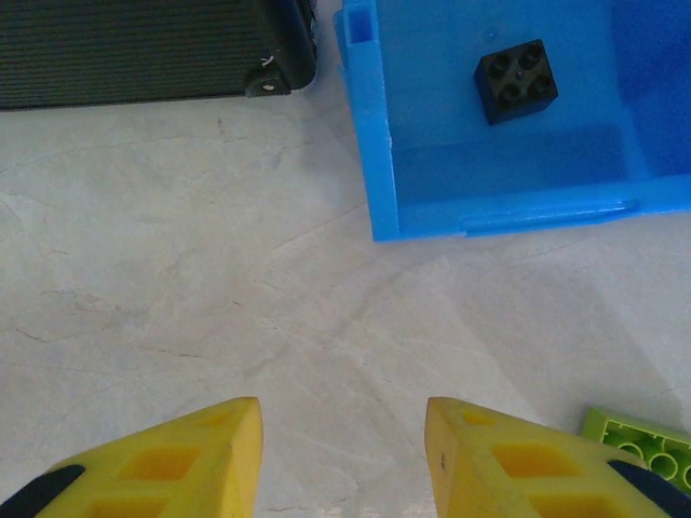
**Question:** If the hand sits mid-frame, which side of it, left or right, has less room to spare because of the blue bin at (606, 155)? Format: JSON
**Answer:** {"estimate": "right"}

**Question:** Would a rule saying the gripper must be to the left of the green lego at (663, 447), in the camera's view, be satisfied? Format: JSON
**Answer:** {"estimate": "yes"}

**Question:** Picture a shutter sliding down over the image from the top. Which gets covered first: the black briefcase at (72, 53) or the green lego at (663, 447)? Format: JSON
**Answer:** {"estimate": "the black briefcase"}

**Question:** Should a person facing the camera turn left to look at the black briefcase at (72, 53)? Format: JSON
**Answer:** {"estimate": "no"}

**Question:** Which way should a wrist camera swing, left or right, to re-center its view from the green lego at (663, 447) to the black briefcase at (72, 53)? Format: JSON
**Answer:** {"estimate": "left"}

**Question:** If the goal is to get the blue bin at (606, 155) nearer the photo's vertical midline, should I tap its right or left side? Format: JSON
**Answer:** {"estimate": "right"}

